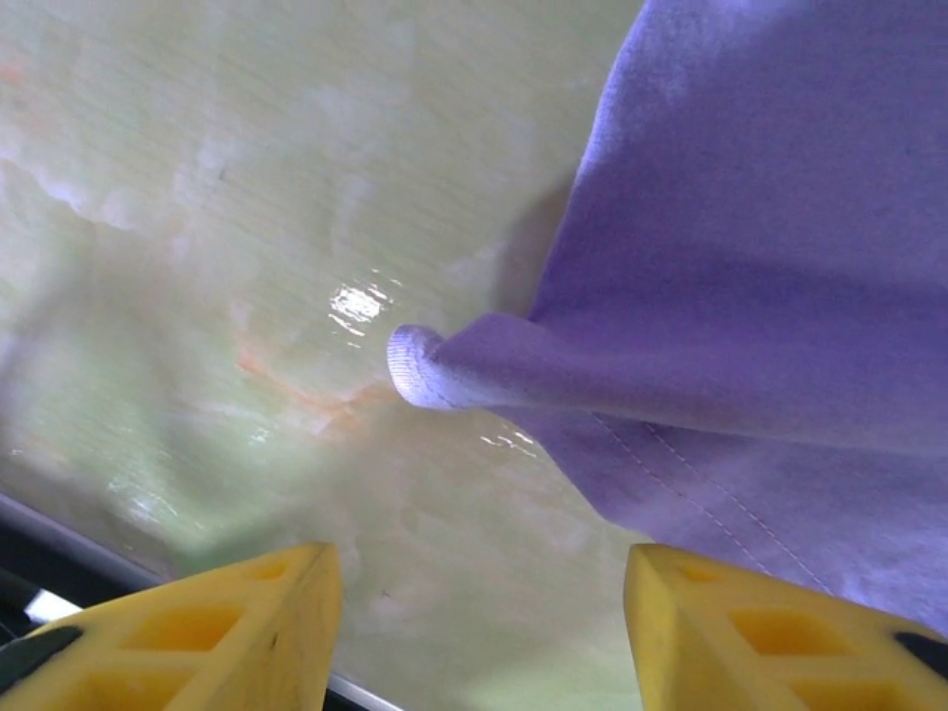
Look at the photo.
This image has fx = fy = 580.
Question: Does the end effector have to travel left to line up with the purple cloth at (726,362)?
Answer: No

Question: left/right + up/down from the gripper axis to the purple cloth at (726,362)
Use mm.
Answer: 43 millimetres right / 22 millimetres up

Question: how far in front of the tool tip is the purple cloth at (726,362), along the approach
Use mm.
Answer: About 20 millimetres

